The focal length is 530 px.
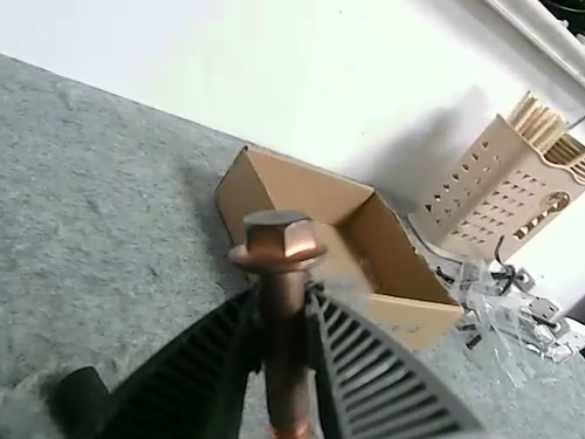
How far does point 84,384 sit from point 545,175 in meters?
0.590

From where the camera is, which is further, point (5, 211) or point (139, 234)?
point (139, 234)

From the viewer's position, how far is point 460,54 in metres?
0.613

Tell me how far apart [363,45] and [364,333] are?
0.481 metres

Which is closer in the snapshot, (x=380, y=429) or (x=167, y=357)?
(x=380, y=429)

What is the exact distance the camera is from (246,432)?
0.845 ft

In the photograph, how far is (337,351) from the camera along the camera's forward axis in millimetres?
105

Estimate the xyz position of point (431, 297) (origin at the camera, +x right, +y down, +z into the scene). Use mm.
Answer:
(115, 65, 436)

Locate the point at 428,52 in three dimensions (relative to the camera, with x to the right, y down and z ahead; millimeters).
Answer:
(152, -186, 589)

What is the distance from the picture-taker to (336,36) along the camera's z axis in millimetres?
524

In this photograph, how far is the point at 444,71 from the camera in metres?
0.620

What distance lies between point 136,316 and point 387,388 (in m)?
0.210

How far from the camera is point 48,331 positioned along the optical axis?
242 millimetres

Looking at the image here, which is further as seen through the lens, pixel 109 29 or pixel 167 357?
pixel 109 29

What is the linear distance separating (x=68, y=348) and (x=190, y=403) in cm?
17.2

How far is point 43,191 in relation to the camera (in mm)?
313

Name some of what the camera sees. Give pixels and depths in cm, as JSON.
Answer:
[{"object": "cardboard box", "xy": [240, 196], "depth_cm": 38.9}, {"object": "white wall", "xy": [159, 14], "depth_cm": 43.6}, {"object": "copper-coloured bolt", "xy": [284, 355], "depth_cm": 12.6}, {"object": "slotted beige holder", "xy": [511, 185], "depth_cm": 63.3}]

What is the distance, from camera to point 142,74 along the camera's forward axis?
1.508 feet
